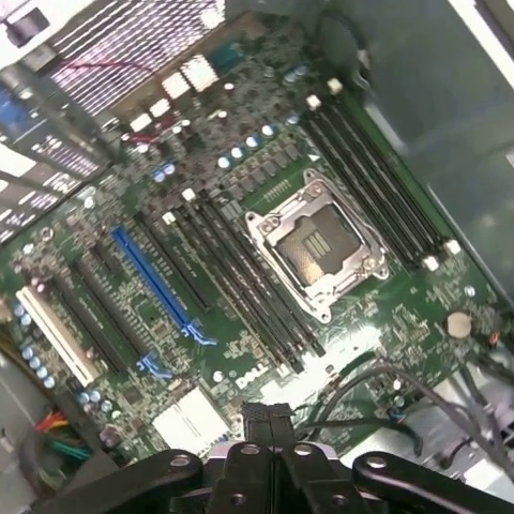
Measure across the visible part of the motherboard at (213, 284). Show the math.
Real size ≈ 31.9 cm
Opposite edges: (55, 391), (400, 160)
Size in the image = √((400 - 55)² + (391 - 160)²) = 415 px
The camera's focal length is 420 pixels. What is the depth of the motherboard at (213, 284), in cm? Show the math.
Distance = focal length · real size / size in the image = 420 · 31.9 / 415 = 32.3 cm
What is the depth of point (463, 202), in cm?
29.1
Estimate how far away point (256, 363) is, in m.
0.322
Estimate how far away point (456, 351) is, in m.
0.325
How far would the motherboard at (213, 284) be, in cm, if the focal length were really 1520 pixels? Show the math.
Distance = focal length · real size / size in the image = 1520 · 31.9 / 415 = 116.8 cm
